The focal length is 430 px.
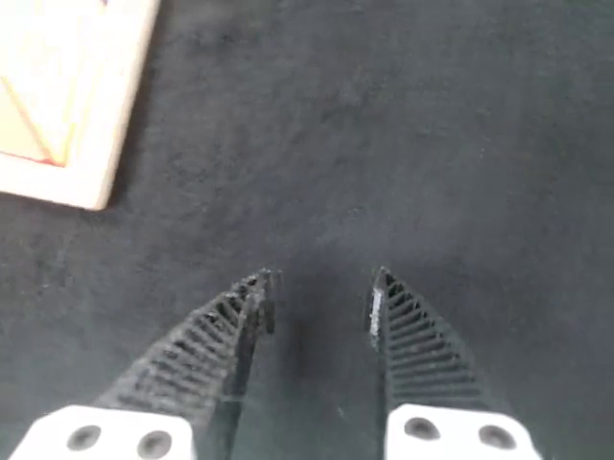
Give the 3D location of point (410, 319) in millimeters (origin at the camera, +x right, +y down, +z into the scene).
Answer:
(26, 23, 105)

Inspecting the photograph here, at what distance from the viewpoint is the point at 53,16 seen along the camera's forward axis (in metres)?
0.14

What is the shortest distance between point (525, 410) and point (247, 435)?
0.300ft

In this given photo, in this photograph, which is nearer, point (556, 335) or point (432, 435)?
point (432, 435)

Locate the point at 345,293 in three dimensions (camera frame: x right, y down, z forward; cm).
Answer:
(1.5, 2.3, 14.3)

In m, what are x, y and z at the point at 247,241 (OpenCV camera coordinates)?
(-0.017, 0.006, 0.142)

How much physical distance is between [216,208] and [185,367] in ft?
0.20

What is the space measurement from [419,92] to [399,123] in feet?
0.04

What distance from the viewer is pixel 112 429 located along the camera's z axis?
0.07 m

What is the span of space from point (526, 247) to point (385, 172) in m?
0.05

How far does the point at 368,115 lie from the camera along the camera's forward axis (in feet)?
0.48

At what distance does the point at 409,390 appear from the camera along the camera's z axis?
0.09 m

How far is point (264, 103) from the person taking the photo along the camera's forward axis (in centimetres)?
14.5

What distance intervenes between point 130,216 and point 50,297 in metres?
0.04

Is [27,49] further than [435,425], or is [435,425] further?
[27,49]

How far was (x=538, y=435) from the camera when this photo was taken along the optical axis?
0.473 feet

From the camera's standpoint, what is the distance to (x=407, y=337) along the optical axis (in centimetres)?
9.9

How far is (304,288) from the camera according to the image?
0.14m

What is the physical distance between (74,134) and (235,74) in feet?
0.18

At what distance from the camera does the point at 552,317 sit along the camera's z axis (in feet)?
0.48
